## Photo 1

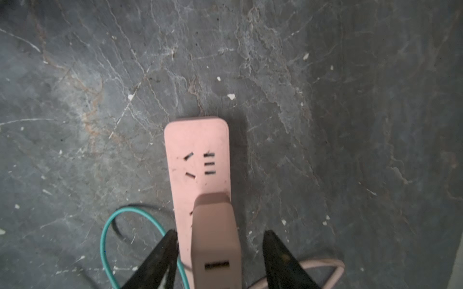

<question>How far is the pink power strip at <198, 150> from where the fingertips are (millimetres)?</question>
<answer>~53 mm</answer>
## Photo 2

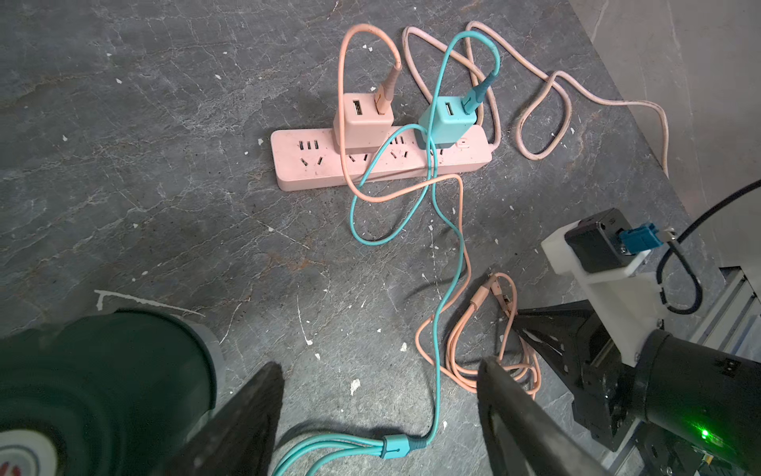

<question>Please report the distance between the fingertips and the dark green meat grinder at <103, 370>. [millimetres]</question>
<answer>~99 mm</answer>
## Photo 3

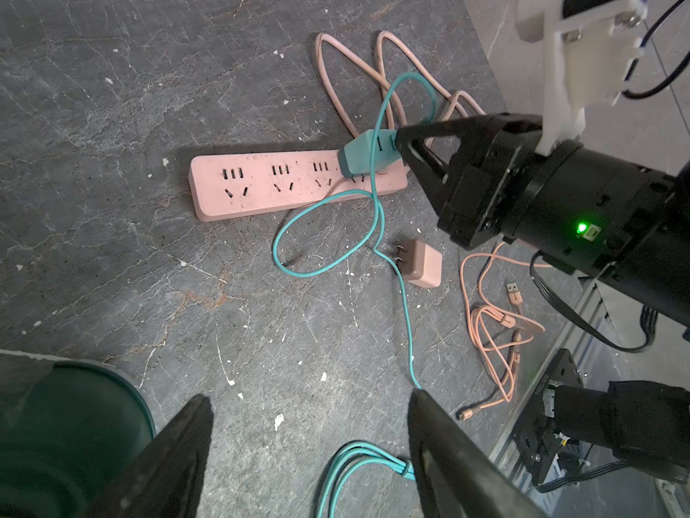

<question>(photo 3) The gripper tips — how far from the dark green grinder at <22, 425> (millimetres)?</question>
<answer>~91 mm</answer>
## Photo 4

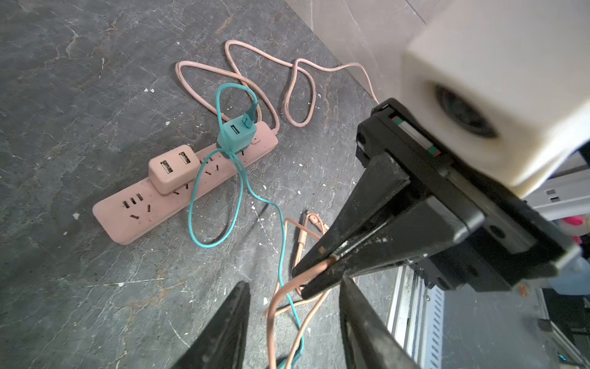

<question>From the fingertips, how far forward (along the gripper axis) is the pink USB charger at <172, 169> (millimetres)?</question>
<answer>~118 mm</answer>
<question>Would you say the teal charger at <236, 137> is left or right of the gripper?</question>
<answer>Left</answer>
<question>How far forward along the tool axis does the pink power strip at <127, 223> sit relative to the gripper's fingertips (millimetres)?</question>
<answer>~99 mm</answer>
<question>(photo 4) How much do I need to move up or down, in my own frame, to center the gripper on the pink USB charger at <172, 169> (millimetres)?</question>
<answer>4 mm up</answer>
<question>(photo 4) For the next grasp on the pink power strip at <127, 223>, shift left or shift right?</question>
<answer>Left</answer>
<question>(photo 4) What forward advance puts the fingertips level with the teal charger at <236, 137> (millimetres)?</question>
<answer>~176 mm</answer>
